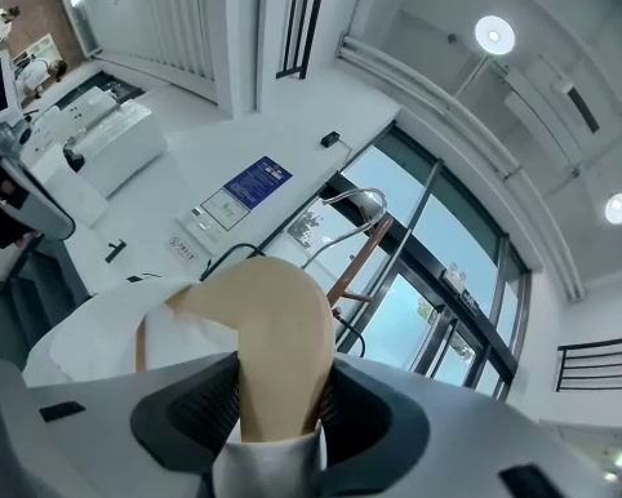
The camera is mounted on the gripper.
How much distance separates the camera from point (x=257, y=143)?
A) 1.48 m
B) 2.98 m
A

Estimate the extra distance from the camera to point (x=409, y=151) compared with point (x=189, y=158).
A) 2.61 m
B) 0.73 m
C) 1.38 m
C

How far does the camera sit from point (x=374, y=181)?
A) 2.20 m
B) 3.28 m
A

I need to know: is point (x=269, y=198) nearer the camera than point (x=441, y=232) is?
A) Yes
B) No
A

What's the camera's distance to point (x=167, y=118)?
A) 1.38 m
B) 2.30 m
A

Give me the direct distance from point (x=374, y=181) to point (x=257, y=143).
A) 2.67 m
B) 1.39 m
B

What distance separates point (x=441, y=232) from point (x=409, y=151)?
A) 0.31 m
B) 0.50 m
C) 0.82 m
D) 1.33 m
D

